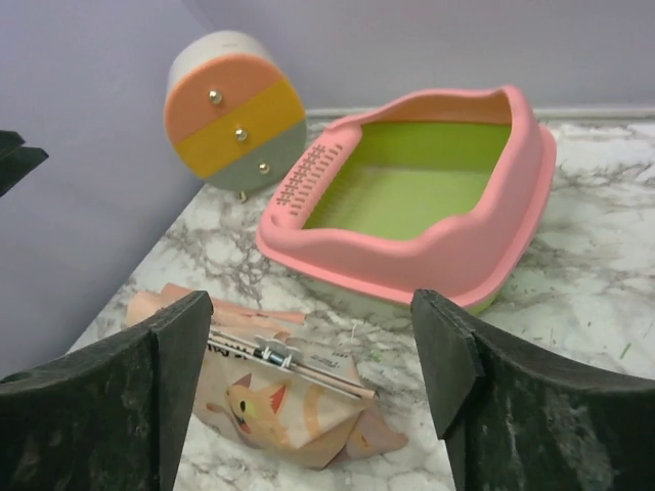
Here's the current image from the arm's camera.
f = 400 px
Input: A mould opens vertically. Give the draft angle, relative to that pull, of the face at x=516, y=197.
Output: approx. 12°
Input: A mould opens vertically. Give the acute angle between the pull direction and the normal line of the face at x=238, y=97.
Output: approx. 87°
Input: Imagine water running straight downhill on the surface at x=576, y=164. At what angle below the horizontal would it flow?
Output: approx. 0°
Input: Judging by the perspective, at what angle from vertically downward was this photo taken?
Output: approx. 46°
